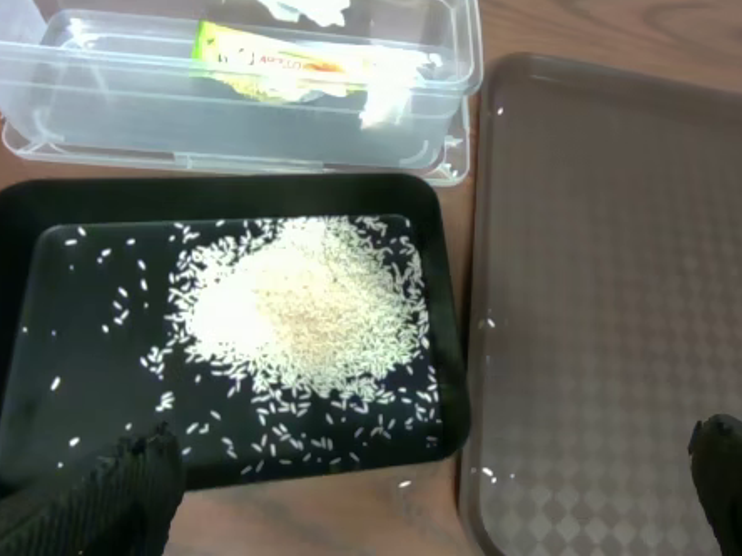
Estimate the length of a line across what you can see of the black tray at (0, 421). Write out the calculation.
Real size ≈ 18.7 cm
Edge pixels: (159, 179), (196, 488)
Size in the image = √((196 - 159)² + (488 - 179)²) = 311 px
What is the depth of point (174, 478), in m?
0.095
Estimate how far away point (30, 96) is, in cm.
32.3
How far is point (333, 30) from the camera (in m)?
0.446
